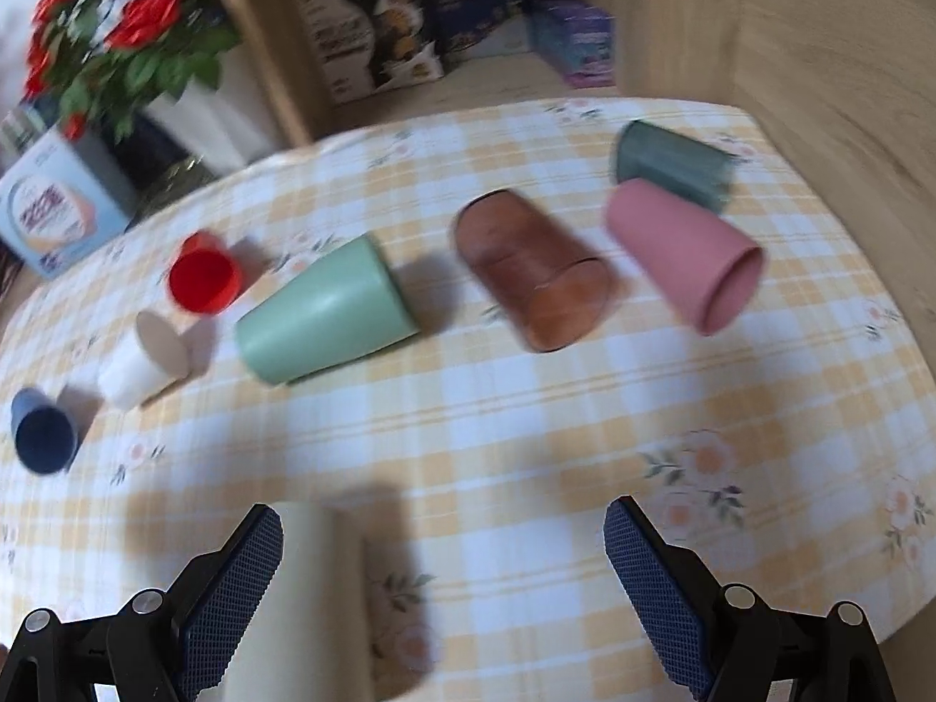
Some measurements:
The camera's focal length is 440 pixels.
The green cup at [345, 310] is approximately 60 mm in width.
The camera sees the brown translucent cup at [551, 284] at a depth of 216 mm.
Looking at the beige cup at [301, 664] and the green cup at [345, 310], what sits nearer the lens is the beige cup.
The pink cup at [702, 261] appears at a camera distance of 211 mm.
